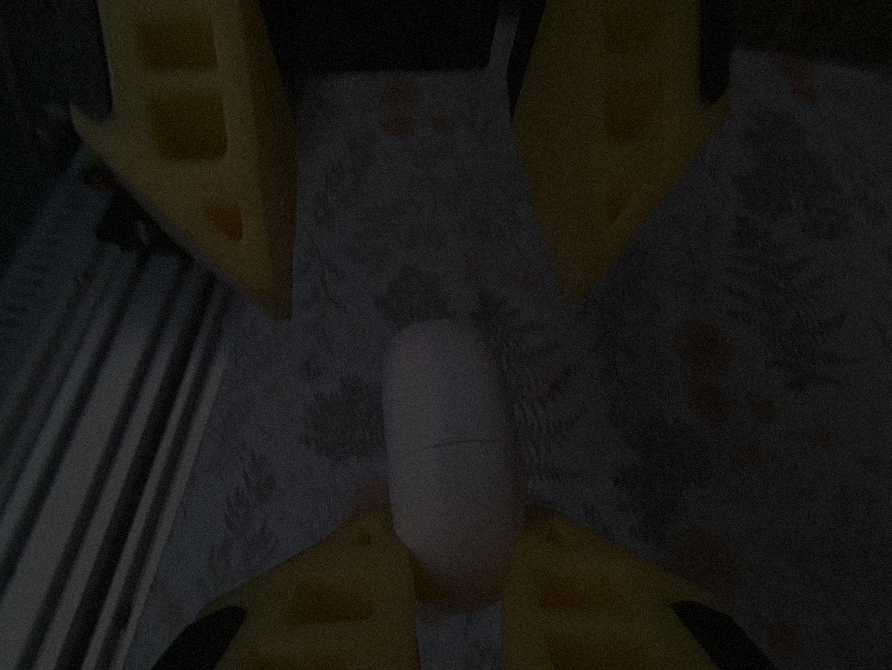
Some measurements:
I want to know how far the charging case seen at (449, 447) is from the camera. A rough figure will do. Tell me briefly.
From the viewpoint of this photo, the charging case seen at (449, 447) is 0.08 meters away.

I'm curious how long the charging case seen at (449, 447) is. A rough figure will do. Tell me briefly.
The span of the charging case seen at (449, 447) along its longest direction is 0.04 meters.

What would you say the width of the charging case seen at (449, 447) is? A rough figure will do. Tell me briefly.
To grasp the charging case seen at (449, 447), the gripper must open about 0.02 meters.

